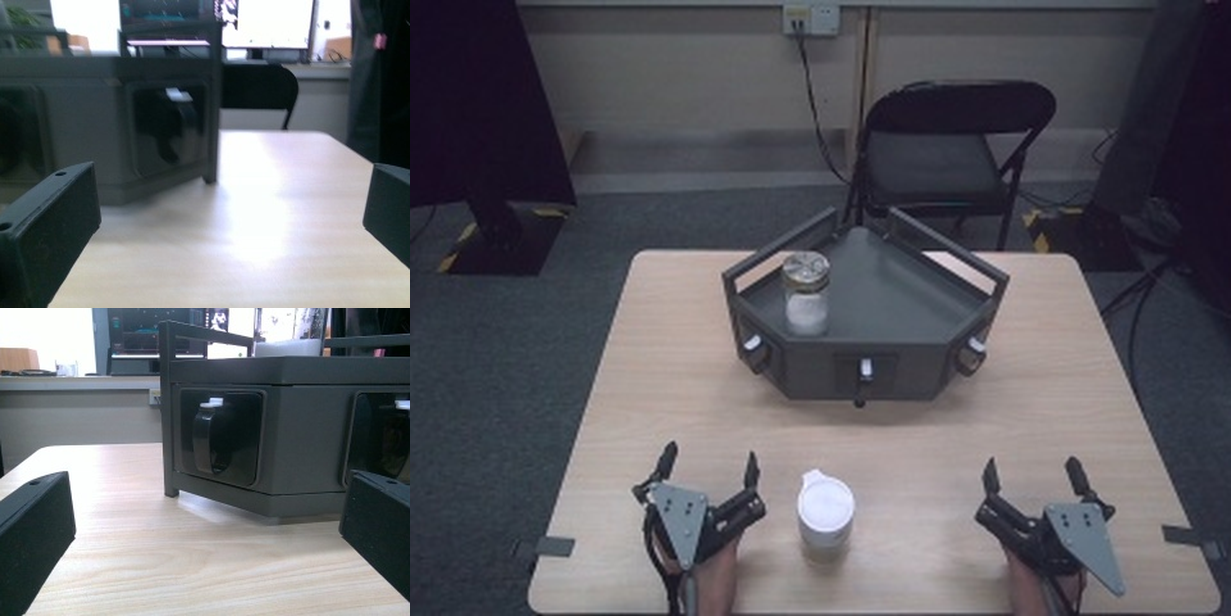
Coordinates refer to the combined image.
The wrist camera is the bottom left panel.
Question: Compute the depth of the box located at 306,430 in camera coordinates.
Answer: 0.191 metres

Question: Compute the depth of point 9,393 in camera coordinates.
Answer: 1.370 metres

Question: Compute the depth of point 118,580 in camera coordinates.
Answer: 0.148 metres

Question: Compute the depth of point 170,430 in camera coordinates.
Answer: 0.232 metres

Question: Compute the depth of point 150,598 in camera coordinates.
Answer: 0.138 metres

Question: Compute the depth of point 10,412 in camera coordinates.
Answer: 1.397 metres

